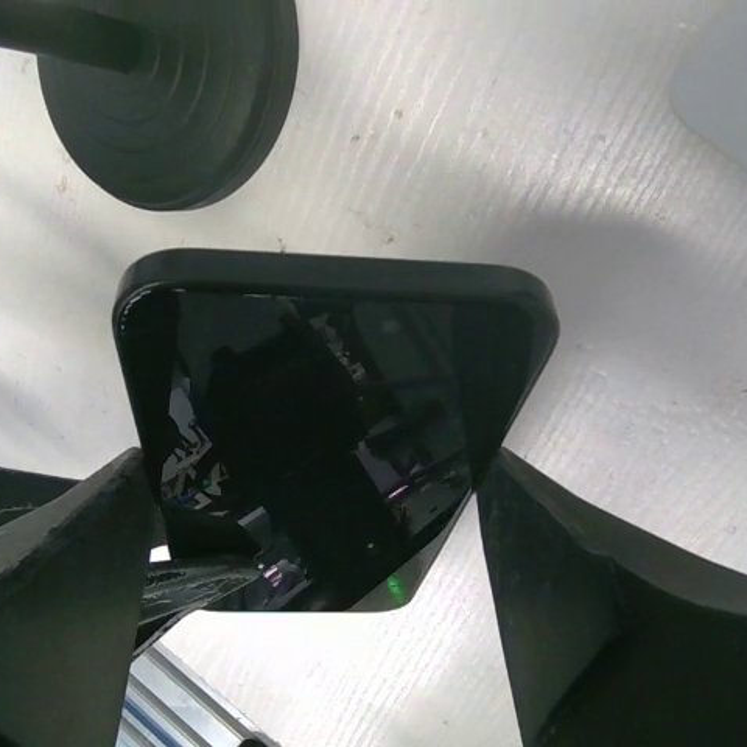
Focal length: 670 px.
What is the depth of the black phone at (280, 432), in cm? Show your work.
Actual span ≈ 6.8 cm
Edges: (137, 425), (500, 444)
Apparent span = √((500 - 137)² + (444 - 425)²) = 363 px
Depth = focal length · actual span / apparent span = 670 · 6.8 / 363 = 12.6 cm
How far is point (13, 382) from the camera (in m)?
0.343
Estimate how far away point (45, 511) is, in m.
0.104
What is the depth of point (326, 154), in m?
0.228
